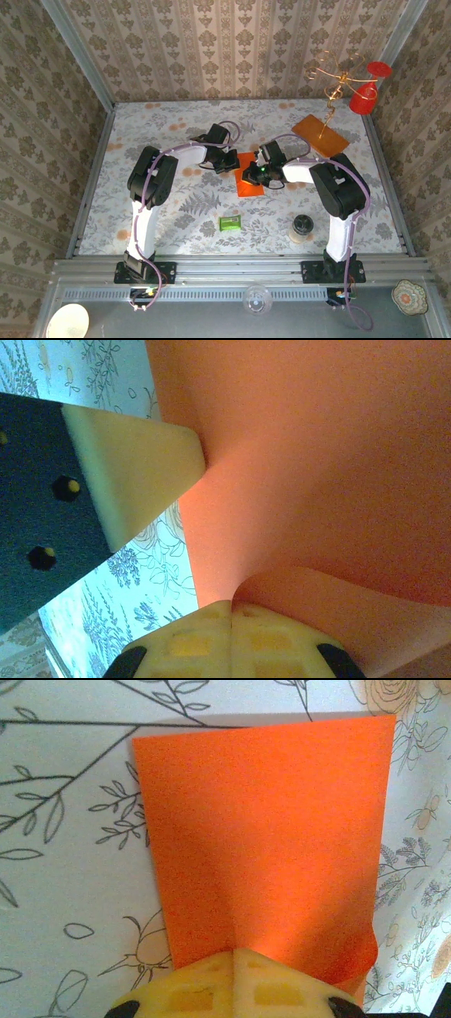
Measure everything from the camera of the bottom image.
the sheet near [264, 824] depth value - 8.5cm
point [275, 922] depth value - 9.8cm
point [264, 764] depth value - 7.9cm
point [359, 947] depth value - 13.5cm
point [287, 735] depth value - 8.2cm
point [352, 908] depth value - 12.4cm
